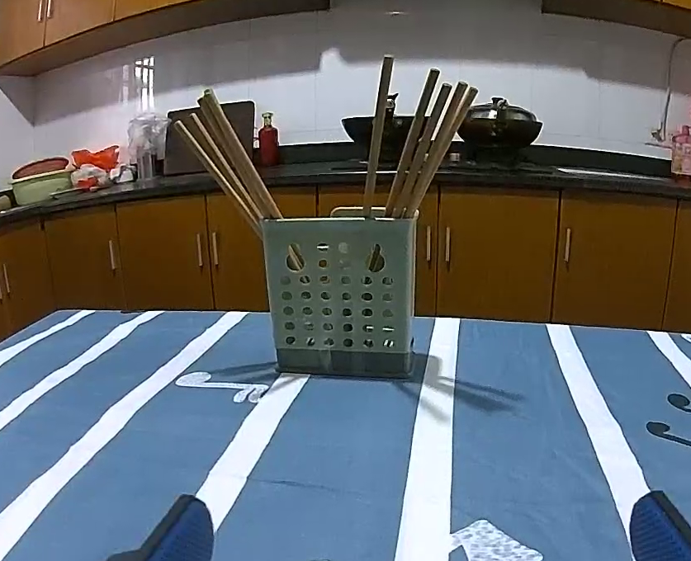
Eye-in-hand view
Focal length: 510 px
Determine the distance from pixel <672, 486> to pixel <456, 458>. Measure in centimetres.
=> 14.9 cm
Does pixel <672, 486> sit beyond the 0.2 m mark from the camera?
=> yep
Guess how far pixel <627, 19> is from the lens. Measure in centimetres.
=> 166.6 cm
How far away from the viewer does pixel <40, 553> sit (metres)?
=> 0.230 m
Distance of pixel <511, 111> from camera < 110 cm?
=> nope
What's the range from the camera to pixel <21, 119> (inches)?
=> 86.1 in
